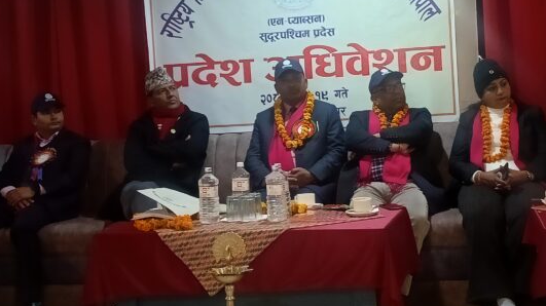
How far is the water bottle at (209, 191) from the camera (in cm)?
364.2
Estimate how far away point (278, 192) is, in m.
3.401
